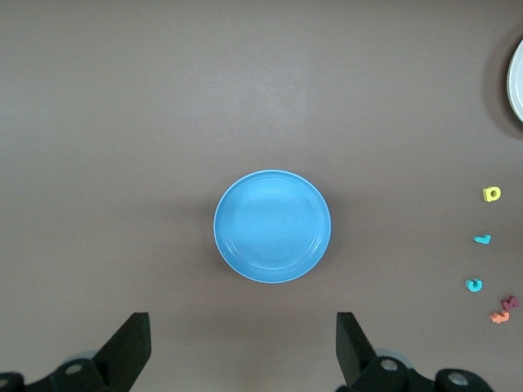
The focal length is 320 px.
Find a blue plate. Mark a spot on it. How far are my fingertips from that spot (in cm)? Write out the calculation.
Where the fingertips would meet: pixel (244, 319), depth ≈ 16.4 cm
Blue plate: pixel (271, 216), depth ≈ 54.8 cm
Ahead = object depth − fingertip depth = 54.8 − 16.4 = 38.4 cm
Right of the fingertips ≈ 2.4 cm
Down from the fingertips ≈ -3.2 cm
Straight-line distance = √(ahead² + right² + down²) = √(38.4² + 2.4² + (-3.2)²) = 38.6 cm
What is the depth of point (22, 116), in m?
0.523
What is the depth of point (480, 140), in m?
0.533
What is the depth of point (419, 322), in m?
0.588
